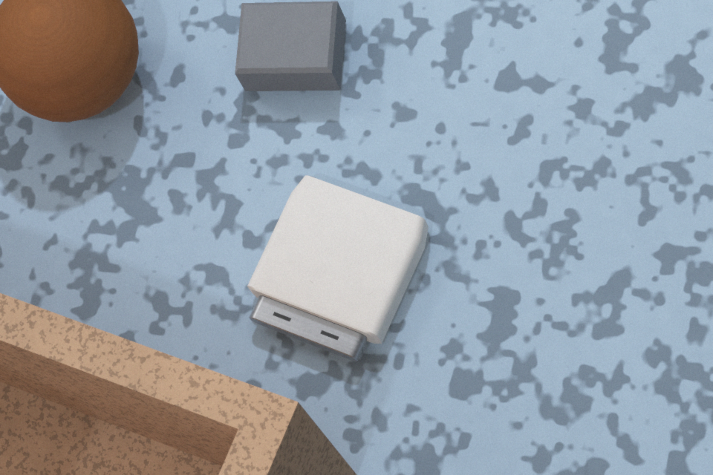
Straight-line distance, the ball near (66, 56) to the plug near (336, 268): 9.5 centimeters.
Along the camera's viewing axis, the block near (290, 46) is 61.2 centimeters out.
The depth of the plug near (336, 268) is 59.2 centimeters.
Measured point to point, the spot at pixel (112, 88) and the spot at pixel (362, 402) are 11.4 centimeters apart.
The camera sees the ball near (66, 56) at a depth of 59.8 centimeters.
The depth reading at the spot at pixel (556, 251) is 59.3 centimeters.
